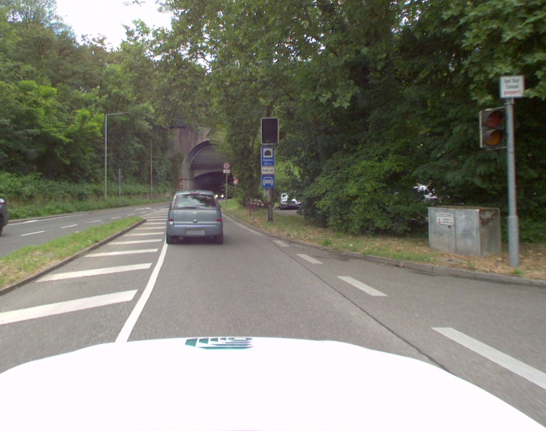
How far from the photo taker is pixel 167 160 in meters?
59.3

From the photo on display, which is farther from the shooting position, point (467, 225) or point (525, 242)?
point (525, 242)

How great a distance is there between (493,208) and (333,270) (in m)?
3.85

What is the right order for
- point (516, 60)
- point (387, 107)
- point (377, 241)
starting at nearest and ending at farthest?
point (516, 60) < point (377, 241) < point (387, 107)

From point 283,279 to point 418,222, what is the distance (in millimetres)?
7430

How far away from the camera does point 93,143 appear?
107ft

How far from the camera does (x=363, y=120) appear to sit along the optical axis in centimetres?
1399

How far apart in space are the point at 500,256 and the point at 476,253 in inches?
16.5

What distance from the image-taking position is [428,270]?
9.22 meters

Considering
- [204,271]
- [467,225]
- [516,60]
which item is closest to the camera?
[204,271]

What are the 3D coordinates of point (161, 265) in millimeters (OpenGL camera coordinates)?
(-2325, -1005, -8256)

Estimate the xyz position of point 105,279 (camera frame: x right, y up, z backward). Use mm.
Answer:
(-2859, -1075, -6741)

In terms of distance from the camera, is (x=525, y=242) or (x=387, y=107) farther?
(x=387, y=107)

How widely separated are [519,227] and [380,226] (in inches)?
124

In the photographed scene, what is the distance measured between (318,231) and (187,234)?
5226 mm

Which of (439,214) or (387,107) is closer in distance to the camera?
(439,214)

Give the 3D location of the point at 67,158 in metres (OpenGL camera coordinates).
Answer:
(-15.53, 4.21, -28.91)

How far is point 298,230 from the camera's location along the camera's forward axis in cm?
1421

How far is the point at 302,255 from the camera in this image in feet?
34.3

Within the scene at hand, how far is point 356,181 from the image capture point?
12.8 metres

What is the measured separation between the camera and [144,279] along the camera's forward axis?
712 centimetres

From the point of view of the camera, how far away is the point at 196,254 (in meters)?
9.91

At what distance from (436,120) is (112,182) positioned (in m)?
35.6
